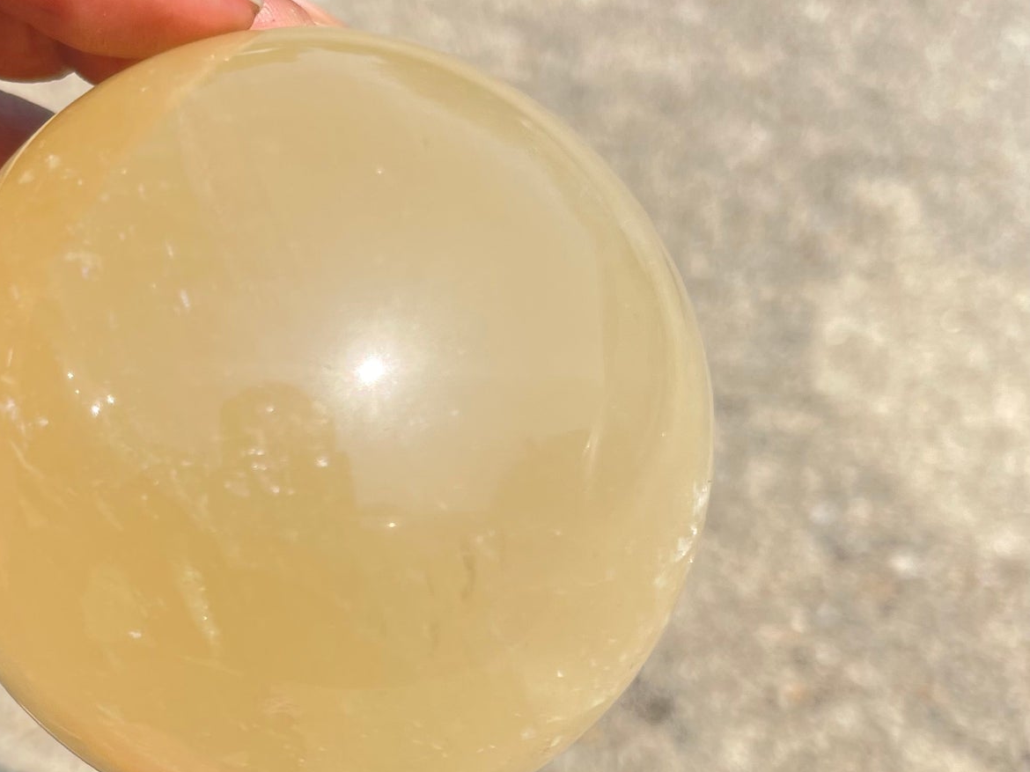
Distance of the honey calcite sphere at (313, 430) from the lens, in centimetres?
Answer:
Approximately 20.2 centimetres.
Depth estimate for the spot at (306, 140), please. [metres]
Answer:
It's roughly 0.211 metres from the lens.
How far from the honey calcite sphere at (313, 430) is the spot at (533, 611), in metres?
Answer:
Estimated: 0.028 metres.
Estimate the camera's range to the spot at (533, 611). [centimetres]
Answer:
Close to 21.3 centimetres.
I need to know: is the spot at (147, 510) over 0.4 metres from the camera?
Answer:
Nope.
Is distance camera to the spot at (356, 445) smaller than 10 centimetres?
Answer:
Nope.
